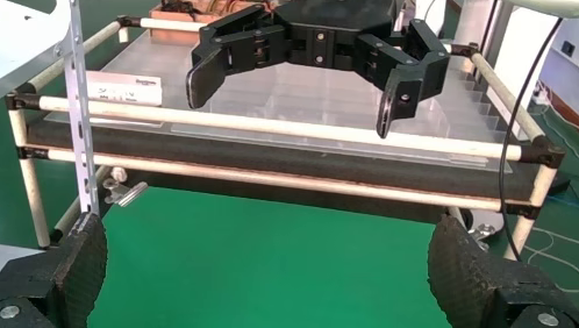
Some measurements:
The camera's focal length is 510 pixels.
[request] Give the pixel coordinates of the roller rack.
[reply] (272, 150)
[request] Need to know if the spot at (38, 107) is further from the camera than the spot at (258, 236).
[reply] Yes.
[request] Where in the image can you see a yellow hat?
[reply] Not in the image.
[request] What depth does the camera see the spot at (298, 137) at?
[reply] 43.2 inches.
